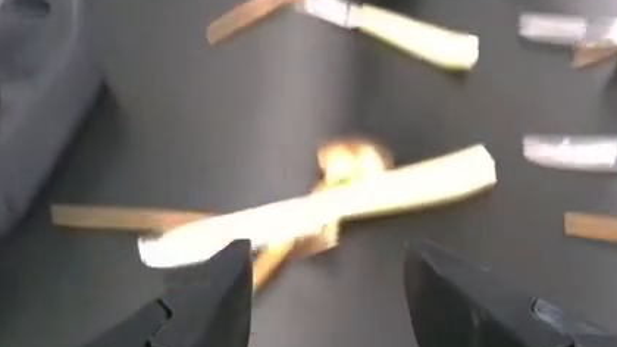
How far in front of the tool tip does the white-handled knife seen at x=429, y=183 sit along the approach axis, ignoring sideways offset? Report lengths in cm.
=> 17.1 cm in the pointing direction.
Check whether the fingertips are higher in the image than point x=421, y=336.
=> Yes.
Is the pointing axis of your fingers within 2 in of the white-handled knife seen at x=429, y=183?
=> no
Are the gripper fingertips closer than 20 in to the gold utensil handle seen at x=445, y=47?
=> yes
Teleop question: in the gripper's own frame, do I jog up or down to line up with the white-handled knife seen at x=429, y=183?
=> You'd move down.
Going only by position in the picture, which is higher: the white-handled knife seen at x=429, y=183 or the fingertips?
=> In the picture, the white-handled knife seen at x=429, y=183 appears higher than the fingertips.
